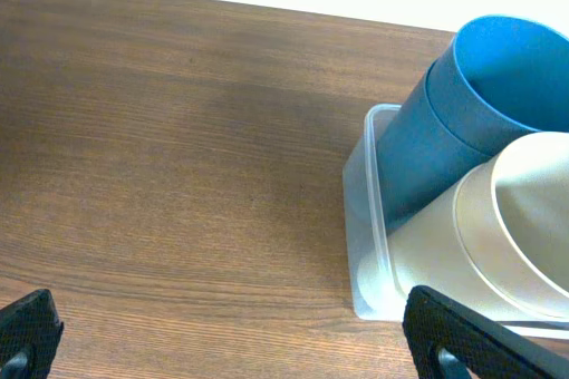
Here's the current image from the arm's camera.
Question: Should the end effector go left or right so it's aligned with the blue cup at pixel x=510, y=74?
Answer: right

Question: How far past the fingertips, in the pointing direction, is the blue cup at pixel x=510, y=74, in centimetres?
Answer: 19.3

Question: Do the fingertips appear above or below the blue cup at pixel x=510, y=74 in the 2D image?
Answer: below

